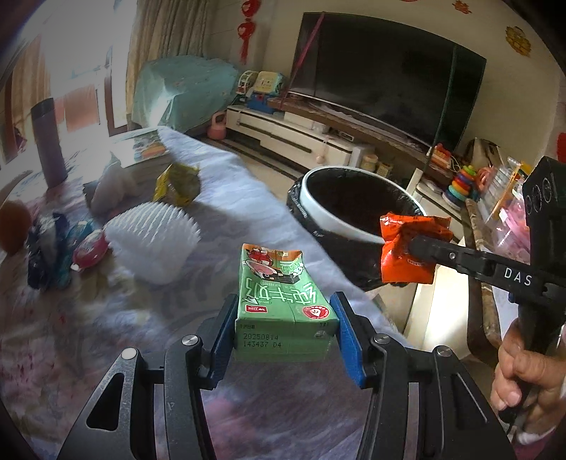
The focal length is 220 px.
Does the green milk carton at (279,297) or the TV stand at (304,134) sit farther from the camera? the TV stand
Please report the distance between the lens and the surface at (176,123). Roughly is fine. 135 cm
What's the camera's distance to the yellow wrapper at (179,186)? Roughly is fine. 23 cm
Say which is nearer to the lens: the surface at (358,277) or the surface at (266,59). the surface at (358,277)
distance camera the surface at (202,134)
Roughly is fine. 166 cm
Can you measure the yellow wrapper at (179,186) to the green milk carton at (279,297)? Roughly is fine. 19 cm
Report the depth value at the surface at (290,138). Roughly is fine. 131 cm
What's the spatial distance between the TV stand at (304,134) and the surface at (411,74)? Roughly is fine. 78 cm
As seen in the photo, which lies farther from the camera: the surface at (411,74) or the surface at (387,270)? the surface at (411,74)
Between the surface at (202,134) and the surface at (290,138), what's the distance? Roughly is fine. 88 cm
